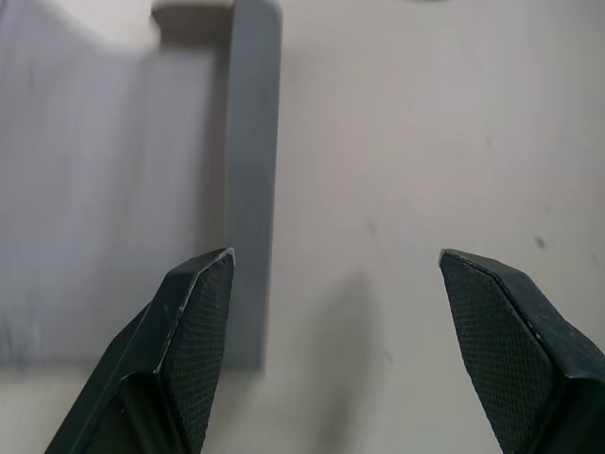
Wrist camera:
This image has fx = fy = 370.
Q: Report the depth value at point x=248, y=155. Measure in centimetres.
A: About 12.6 centimeters
Q: Is point x=500, y=357 more than 13 centimeters from where the picture was taken? (Y/N)
A: N
Q: what is distance of point x=354, y=417 to the camera
Measure in centimetres.
A: About 11.7 centimeters
Q: Find the difference in distance from the camera, point x=146, y=129 versus point x=183, y=341. Measure in centimetres.
A: About 9.9 centimeters
Q: Can you measure point x=248, y=155 to point x=197, y=130? Measure in centimetres.
A: About 4.8 centimeters
Q: Estimate how far from the lens point x=175, y=101 is. Measure in centimetres.
A: About 16.8 centimeters
